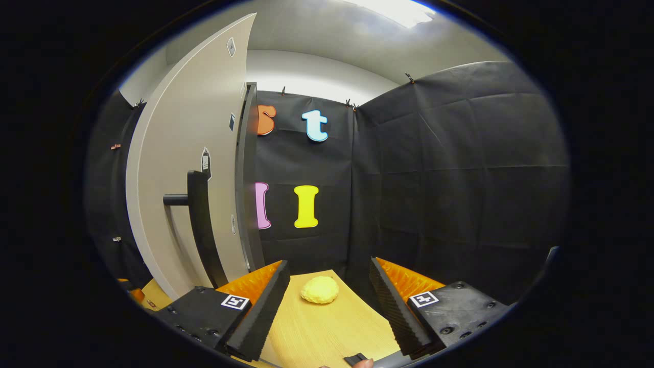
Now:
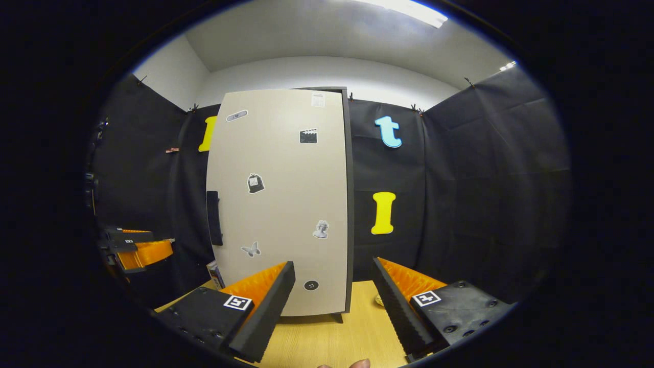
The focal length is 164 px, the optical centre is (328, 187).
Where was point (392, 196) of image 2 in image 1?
[315, 189]
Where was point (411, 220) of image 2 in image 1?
[337, 213]
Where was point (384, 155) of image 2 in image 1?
[308, 148]
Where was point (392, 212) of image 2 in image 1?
[316, 206]
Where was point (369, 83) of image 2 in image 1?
[306, 76]
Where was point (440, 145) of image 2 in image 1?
[368, 139]
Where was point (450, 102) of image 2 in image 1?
[386, 97]
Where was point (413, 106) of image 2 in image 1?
[347, 101]
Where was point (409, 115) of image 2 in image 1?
[342, 109]
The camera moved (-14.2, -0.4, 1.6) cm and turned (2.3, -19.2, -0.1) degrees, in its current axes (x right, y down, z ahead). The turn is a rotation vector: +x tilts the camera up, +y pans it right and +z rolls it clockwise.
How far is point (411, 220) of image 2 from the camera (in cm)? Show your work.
Same point in image 1: (337, 213)
Lens distortion: too large to triangulate
Estimated depth ≈ 95.2 cm
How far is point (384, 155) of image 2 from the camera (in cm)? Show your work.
Same point in image 1: (308, 148)
Lens distortion: too large to triangulate
Estimated depth ≈ 94.9 cm
